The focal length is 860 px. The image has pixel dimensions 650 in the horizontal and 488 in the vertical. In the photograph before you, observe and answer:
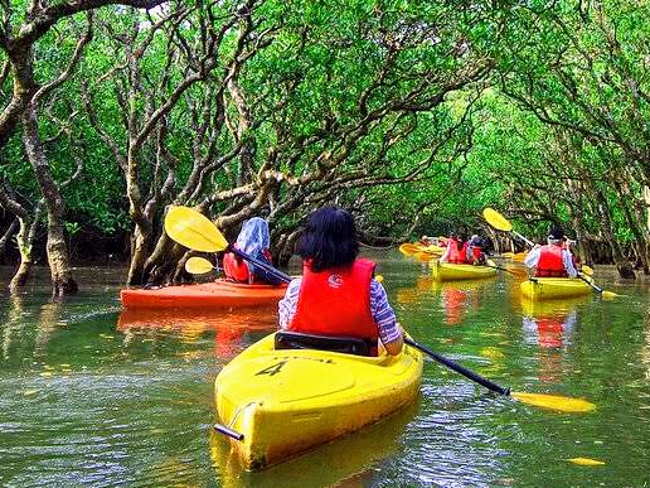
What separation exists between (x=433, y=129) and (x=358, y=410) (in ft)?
55.6

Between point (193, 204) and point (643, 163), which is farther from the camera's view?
point (193, 204)

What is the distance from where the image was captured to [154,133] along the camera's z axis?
19301 mm

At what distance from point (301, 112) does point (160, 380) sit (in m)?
8.83

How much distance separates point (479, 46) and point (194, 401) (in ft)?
27.8

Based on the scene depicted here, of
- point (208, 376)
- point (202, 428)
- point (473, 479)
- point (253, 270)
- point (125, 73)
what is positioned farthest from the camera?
point (125, 73)

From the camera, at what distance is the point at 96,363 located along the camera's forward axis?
24.2 ft

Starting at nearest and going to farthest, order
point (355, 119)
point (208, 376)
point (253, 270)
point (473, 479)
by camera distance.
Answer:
1. point (473, 479)
2. point (208, 376)
3. point (253, 270)
4. point (355, 119)

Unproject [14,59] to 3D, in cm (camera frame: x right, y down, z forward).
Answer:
(-242, -143, 671)

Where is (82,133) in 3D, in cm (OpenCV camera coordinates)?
(-525, -240, 1864)

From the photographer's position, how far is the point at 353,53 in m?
13.2

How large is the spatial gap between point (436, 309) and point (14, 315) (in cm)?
622

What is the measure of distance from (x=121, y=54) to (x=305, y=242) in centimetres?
1329

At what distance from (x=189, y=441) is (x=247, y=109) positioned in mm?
10607

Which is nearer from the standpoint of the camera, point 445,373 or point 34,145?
point 445,373

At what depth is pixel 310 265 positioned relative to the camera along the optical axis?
5.11m

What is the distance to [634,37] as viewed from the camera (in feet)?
45.9

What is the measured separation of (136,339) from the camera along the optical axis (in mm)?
9010

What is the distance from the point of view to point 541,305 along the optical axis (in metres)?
14.5

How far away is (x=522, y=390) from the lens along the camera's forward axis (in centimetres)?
670

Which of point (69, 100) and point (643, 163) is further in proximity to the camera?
point (69, 100)

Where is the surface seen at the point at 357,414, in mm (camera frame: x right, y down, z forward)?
(178, 941, 4757)

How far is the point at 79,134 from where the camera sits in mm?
18308
